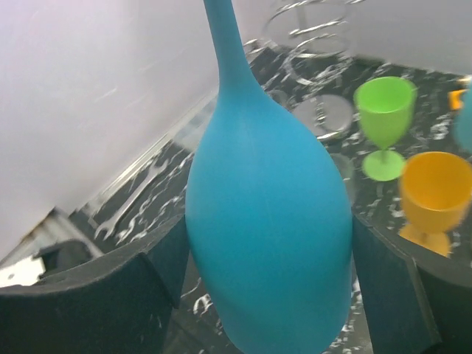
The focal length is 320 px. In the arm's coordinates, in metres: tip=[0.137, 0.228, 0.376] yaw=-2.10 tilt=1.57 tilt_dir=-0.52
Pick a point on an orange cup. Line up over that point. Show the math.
Orange cup: pixel (439, 176)
Where the gripper would land: (259, 218)
Offset right in the picture ≈ 0.163 m
Offset up in the picture ≈ 0.174 m
Picture right, in the arm's axes = (cos(yaw), sin(yaw)) = (cos(-2.10), sin(-2.10)) = (-0.505, -0.863)
Picture up, in the arm's axes = (-sin(yaw), cos(yaw)) = (0.863, -0.505)
Move = offset right × picture right + offset up × picture up = 0.163 × (-0.505, -0.863) + 0.174 × (0.863, -0.505) = (0.068, -0.229) m
Target = tip + move = (0.137, 0.228) + (0.068, -0.229) = (0.205, -0.001) m
Distance to move = √(0.068² + (-0.229)²) = 0.239 m
Already lined up (within 0.02 m)? 0.239 ≥ 0.02, so no
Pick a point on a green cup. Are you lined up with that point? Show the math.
Green cup: pixel (385, 96)
Where the gripper would land: (259, 218)
Offset right in the picture ≈ 0.134 m
Offset up in the picture ≈ 0.345 m
Picture right, in the arm's axes = (cos(yaw), sin(yaw)) = (cos(-2.10), sin(-2.10)) = (-0.505, -0.863)
Picture up, in the arm's axes = (-sin(yaw), cos(yaw)) = (0.863, -0.505)
Move = offset right × picture right + offset up × picture up = 0.134 × (-0.505, -0.863) + 0.345 × (0.863, -0.505) = (0.230, -0.290) m
Target = tip + move = (0.137, 0.228) + (0.230, -0.290) = (0.367, -0.062) m
Distance to move = √(0.230² + (-0.290)²) = 0.370 m
Lined up (within 0.02 m)? 0.370 ≥ 0.02, so no
